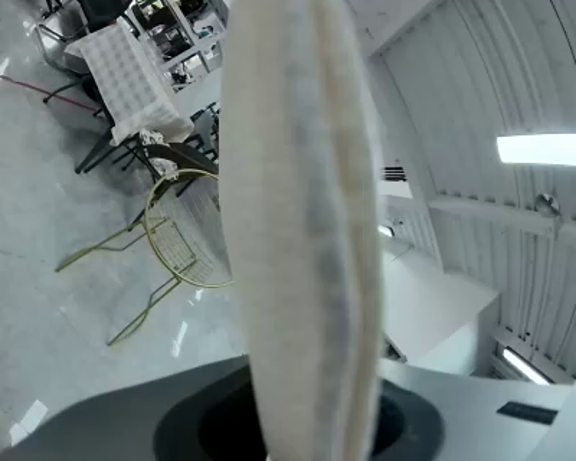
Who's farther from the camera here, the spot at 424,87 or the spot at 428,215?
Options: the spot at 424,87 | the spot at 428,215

the spot at 428,215

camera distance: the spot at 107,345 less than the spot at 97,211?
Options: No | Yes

Yes

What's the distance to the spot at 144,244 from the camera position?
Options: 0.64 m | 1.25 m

1.25 m

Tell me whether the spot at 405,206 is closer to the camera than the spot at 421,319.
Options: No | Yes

No

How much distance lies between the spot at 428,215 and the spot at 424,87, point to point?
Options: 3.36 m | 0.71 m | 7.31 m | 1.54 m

1.54 m

